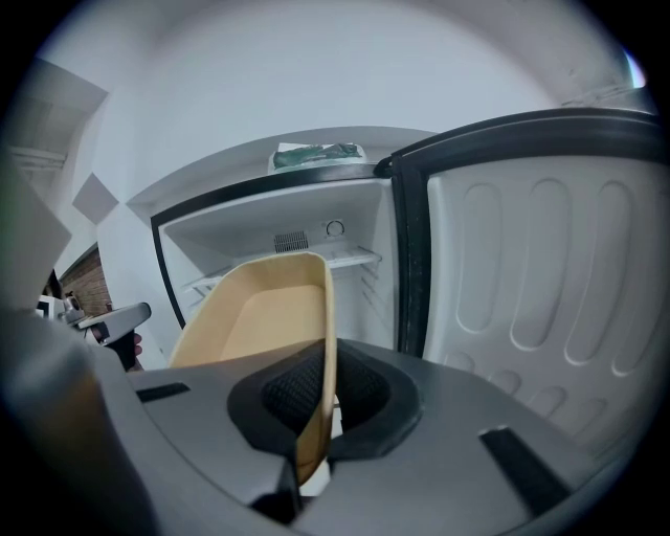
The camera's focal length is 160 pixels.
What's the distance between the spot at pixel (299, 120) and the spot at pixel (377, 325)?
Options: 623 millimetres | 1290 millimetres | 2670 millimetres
623 millimetres
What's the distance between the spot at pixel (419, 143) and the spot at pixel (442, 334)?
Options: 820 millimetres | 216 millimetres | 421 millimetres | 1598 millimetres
216 millimetres
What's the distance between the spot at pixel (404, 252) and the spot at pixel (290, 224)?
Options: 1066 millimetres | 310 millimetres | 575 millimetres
310 millimetres
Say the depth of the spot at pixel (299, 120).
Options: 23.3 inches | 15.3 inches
15.3 inches
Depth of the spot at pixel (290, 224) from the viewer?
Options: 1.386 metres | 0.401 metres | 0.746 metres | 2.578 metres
0.401 metres
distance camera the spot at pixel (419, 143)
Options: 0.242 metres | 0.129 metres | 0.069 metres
0.129 metres
